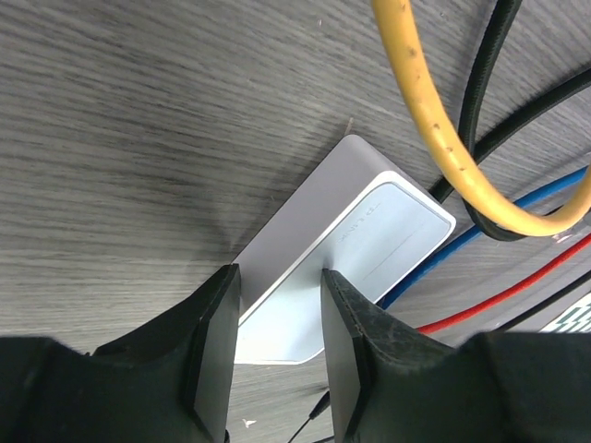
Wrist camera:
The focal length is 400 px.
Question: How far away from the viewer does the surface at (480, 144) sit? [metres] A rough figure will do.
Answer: 0.17 metres.

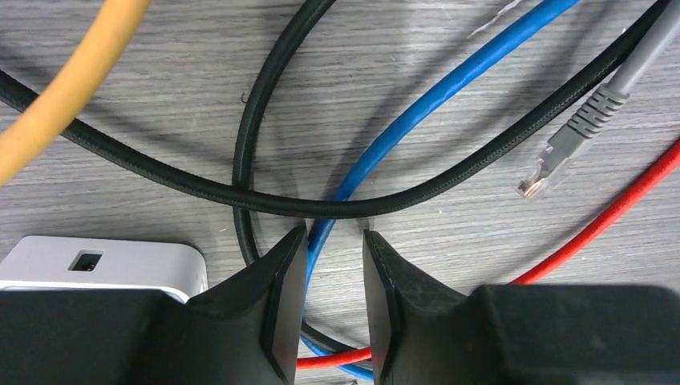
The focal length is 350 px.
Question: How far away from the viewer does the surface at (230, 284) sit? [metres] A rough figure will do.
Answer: 0.09 metres.

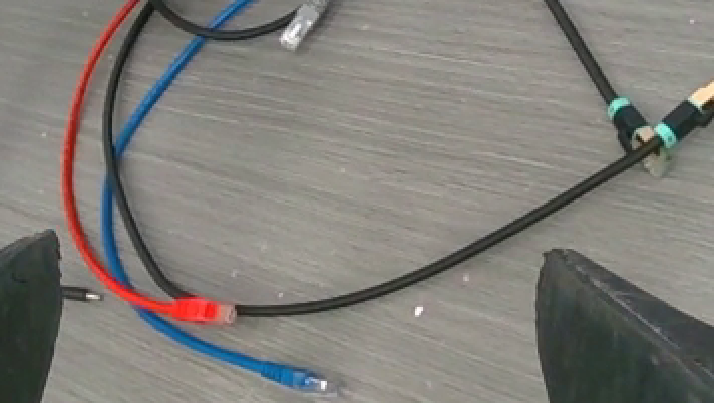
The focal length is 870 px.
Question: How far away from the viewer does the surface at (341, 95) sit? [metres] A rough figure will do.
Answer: 0.52 metres.

